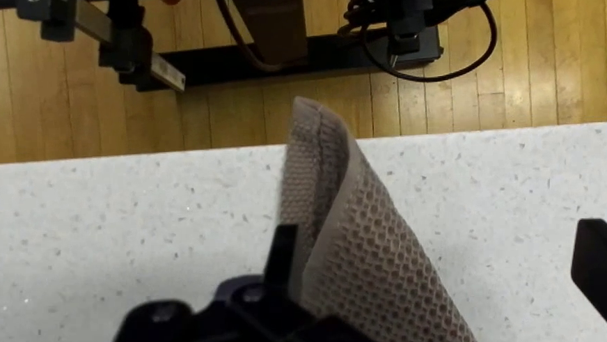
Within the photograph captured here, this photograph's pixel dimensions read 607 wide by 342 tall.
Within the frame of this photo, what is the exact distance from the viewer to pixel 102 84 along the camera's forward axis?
43.86 inches

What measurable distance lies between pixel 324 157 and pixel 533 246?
0.112 m

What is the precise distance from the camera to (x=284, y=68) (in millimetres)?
1026

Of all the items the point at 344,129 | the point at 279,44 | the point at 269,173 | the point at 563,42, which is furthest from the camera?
the point at 563,42

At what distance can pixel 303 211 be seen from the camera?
237mm

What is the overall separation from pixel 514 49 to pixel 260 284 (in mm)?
1120

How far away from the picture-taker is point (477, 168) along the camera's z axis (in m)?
0.241

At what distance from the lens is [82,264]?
9.77 inches

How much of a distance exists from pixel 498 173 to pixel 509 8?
0.982 metres

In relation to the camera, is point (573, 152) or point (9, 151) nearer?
point (573, 152)

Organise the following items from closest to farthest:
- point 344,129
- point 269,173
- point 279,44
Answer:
point 344,129 < point 269,173 < point 279,44

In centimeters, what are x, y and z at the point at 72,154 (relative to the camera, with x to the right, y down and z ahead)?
(-48.8, -3.4, 112.0)

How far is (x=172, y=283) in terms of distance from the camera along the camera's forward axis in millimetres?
247

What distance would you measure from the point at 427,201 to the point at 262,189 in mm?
80

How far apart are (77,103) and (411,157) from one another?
1.028 metres

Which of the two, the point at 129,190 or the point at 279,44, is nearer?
the point at 129,190

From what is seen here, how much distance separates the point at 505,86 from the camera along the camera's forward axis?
3.587 ft

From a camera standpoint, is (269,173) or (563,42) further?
(563,42)

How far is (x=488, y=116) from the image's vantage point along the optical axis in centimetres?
109.8

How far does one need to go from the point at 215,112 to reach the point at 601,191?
0.943 metres

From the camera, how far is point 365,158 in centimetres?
24.3

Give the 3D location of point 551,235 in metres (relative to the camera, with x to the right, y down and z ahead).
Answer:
(0.122, 0.031, 0.240)

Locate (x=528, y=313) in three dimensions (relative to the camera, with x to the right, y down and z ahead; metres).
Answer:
(0.111, 0.070, 0.241)
